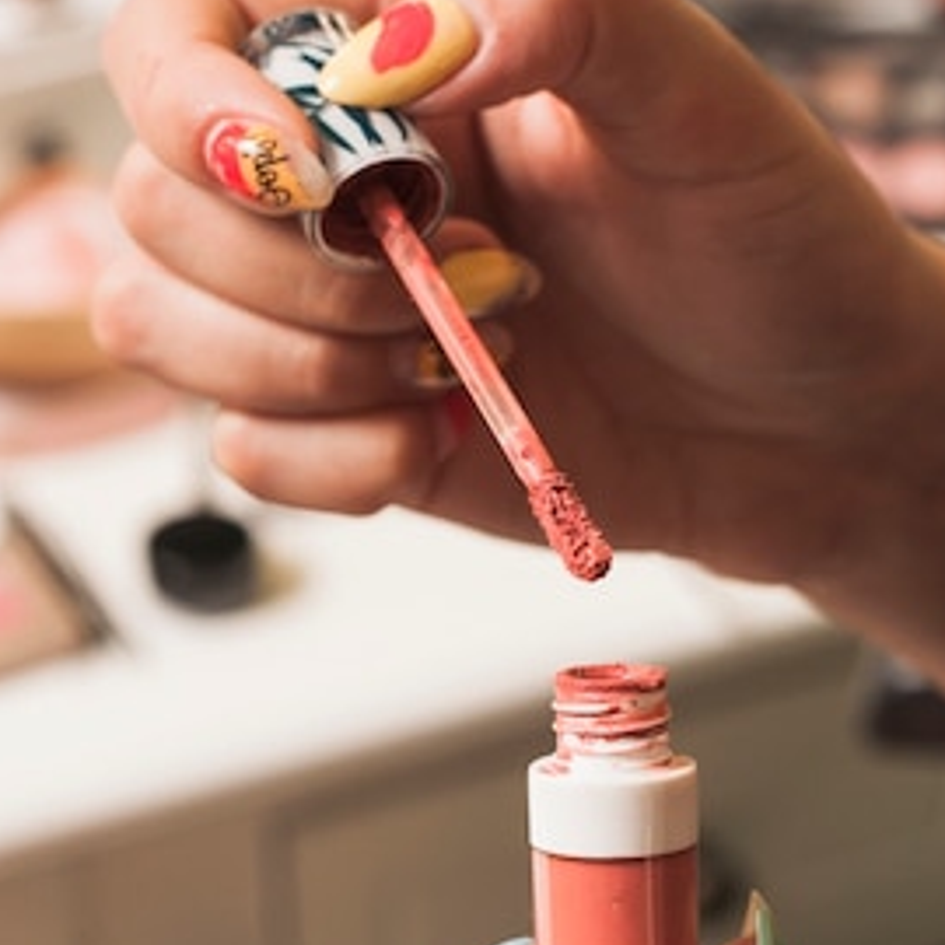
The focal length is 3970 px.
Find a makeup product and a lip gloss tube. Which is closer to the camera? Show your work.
Makeup product: pixel (397, 229), depth ≈ 45.0 cm
Lip gloss tube: pixel (621, 911), depth ≈ 38.9 cm
Comparison: 38.9 < 45.0
Closer to the camera: lip gloss tube
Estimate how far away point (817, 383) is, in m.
0.522
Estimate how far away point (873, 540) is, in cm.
53.8
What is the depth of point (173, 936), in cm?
83.2
